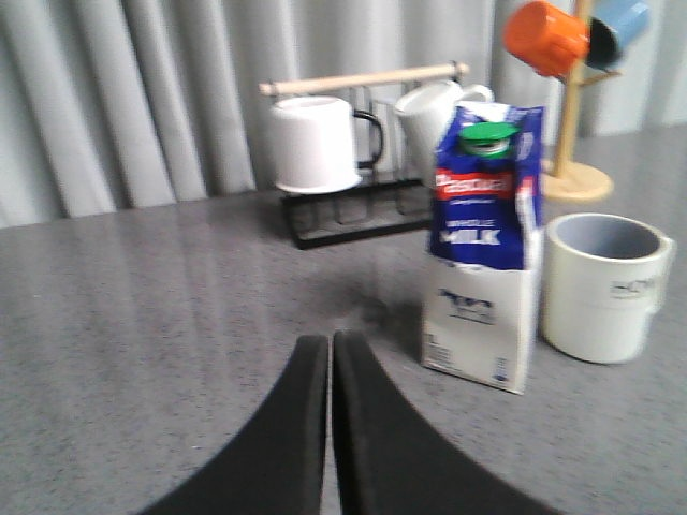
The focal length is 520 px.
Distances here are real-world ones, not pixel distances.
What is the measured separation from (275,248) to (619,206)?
417 mm

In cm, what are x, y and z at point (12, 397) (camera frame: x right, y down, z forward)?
(-26.1, 12.9, 41.6)

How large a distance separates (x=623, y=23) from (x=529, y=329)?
0.500 m

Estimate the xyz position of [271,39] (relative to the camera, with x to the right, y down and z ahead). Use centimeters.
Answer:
(-9.8, -26.2, 71.2)

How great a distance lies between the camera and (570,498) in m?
0.315

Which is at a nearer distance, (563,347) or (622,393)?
(622,393)

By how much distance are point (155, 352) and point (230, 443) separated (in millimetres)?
416

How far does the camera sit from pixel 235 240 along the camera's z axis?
635 mm

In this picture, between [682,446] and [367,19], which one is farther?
[367,19]

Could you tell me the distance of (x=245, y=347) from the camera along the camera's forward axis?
17.91 inches

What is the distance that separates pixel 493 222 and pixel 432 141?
0.844 feet

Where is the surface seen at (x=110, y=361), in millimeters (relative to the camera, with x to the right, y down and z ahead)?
(-198, 108, 449)

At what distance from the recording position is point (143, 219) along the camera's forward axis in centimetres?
70.1

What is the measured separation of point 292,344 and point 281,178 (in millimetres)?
203

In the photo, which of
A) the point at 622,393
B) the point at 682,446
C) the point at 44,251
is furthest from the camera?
the point at 44,251

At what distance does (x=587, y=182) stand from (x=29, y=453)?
66.5 centimetres

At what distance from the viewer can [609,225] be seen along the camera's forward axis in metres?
0.437

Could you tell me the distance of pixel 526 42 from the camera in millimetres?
635

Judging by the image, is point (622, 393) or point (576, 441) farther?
point (622, 393)

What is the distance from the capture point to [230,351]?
451mm

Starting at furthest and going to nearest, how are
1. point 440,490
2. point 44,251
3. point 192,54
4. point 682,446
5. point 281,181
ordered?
point 192,54 → point 44,251 → point 281,181 → point 682,446 → point 440,490

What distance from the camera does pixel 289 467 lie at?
6.7cm

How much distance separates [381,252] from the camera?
1.952 feet
